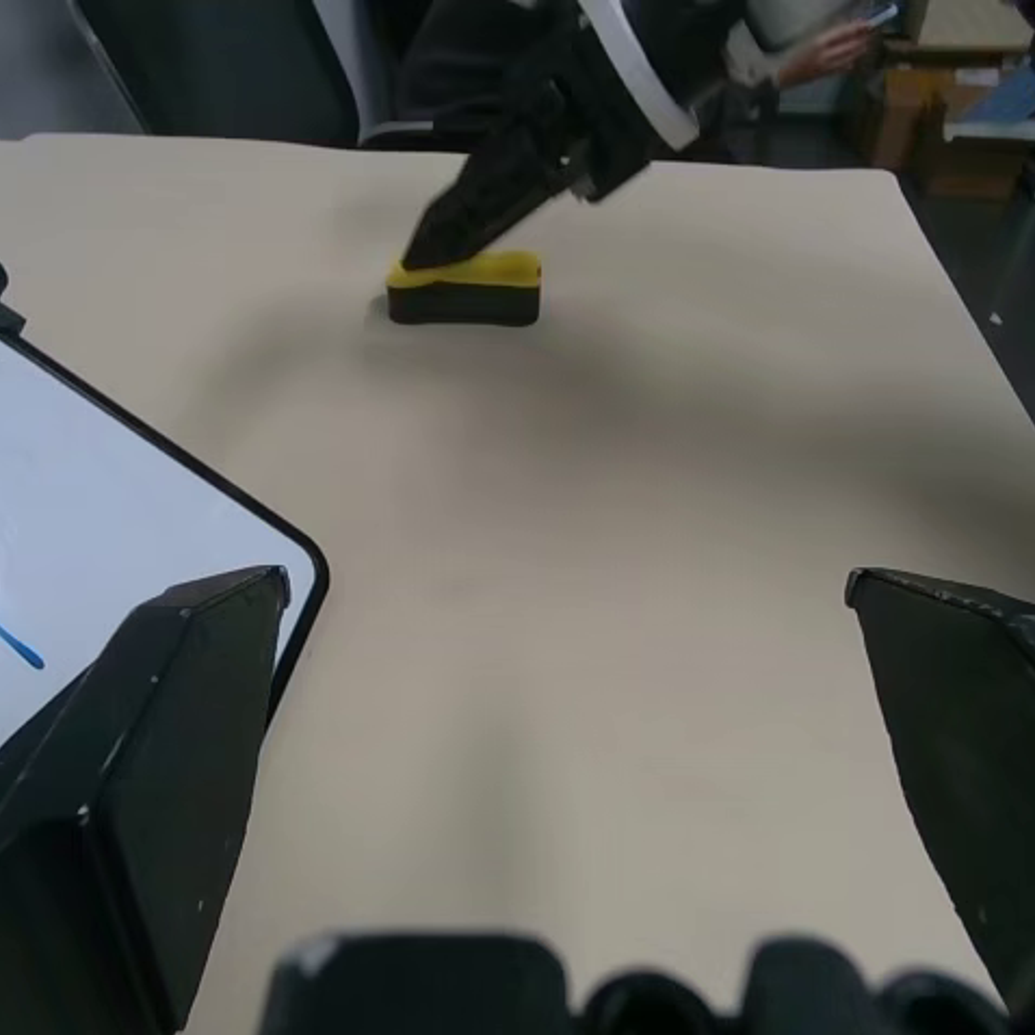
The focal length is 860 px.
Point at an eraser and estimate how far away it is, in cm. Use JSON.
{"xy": [494, 286], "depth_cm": 37.5}
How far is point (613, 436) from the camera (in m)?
0.33
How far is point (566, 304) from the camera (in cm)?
41.4
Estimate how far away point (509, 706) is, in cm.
23.8
